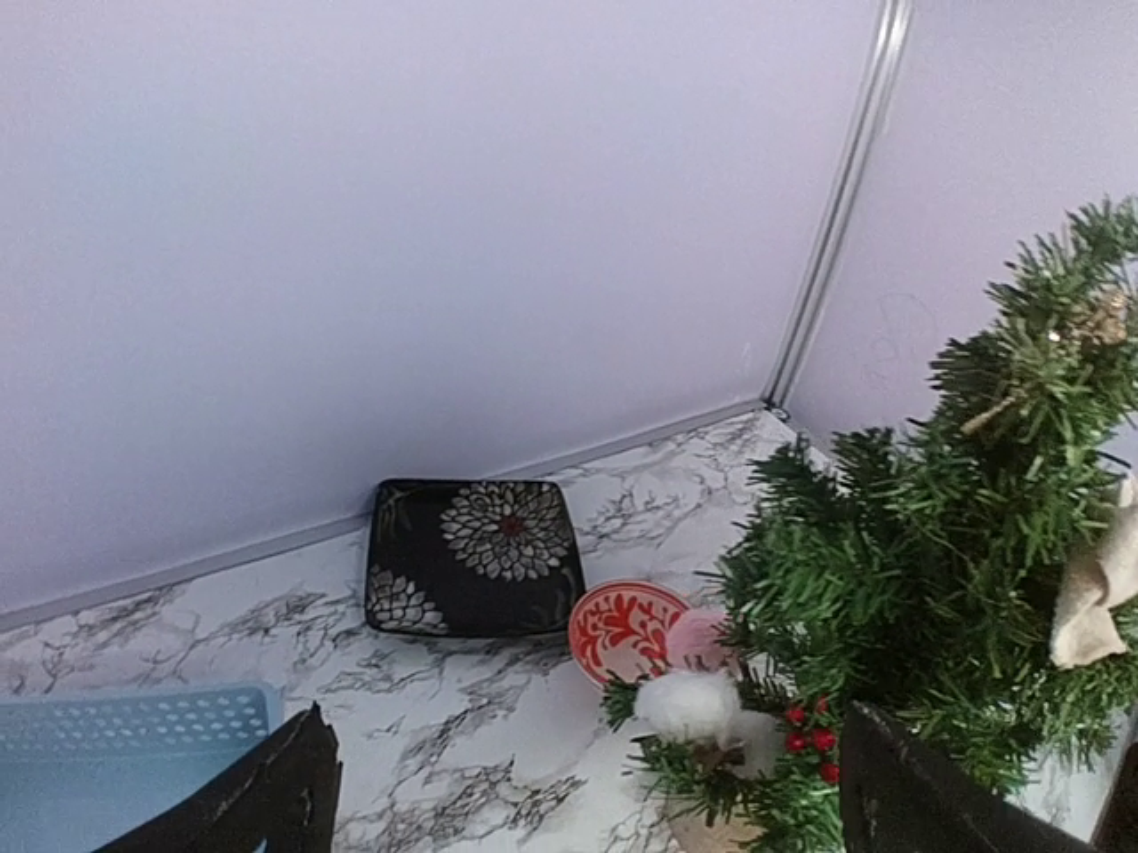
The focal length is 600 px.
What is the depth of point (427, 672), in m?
0.457
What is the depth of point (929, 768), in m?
0.065
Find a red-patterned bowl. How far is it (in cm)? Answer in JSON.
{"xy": [623, 621], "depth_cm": 50.2}
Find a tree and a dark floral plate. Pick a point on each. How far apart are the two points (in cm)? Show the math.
Tree: pixel (891, 578), depth ≈ 21.2 cm
Dark floral plate: pixel (472, 558), depth ≈ 55.3 cm
Offset across the image ≈ 23.3 cm
Depth offset = 55.3 − 21.2 = 34.1 cm
Straight-line distance = √(offset across the image² + depth offset²) = √(23.3² + 34.1²) = 41.3 cm
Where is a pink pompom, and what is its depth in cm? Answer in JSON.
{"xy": [694, 644], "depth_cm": 40.2}
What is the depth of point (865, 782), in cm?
7.9
